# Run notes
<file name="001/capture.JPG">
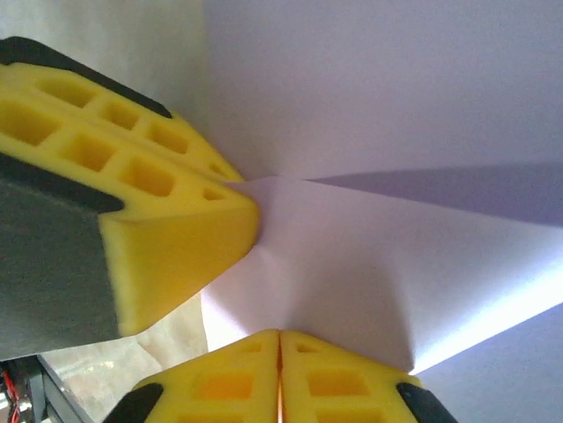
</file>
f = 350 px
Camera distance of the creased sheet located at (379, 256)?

Close to 7.4 cm.

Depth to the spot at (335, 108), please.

About 7.6 cm.

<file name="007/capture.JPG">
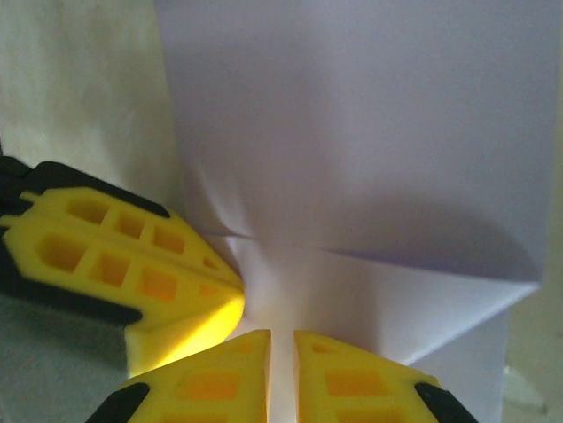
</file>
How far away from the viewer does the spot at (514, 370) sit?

It's roughly 6.7 cm from the lens.

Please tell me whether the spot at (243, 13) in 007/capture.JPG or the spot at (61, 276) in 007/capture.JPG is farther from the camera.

The spot at (243, 13) in 007/capture.JPG, by depth.

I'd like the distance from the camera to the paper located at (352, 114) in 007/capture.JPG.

About 8.1 cm from the camera.

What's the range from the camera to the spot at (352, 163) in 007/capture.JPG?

Depth: 8.3 cm.

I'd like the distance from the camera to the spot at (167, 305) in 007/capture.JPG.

The spot at (167, 305) in 007/capture.JPG sits about 8.7 cm away.

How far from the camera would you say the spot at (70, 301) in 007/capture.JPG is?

Looks like 7.3 cm.

